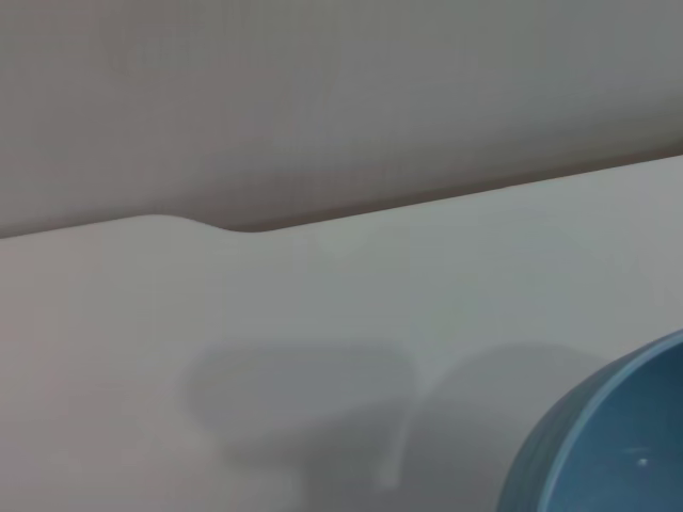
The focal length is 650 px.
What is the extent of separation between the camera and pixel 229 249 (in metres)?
0.340

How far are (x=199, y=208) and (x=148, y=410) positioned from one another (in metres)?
0.131

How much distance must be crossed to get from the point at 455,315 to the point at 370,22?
146 millimetres

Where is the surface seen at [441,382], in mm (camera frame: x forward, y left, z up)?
(304, -50, -58)

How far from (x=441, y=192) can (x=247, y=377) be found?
197 mm

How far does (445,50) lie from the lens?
32.4cm

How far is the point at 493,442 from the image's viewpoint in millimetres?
289

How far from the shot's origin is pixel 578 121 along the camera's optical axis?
0.405m

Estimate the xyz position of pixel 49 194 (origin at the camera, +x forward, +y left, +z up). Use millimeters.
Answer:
(336, 146, 33)

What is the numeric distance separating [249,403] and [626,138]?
31.0 cm

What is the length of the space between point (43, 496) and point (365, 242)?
7.49 inches

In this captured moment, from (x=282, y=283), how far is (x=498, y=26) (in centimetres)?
16.6

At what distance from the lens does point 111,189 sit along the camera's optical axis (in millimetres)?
344

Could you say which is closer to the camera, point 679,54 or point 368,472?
point 368,472

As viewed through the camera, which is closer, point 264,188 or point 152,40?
point 152,40

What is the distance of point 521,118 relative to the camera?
386 mm

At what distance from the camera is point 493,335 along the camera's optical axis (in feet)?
1.053

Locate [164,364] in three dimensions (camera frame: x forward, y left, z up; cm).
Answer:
(29.9, 7.8, -4.8)

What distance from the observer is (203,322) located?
0.313 meters

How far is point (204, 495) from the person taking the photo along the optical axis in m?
0.265
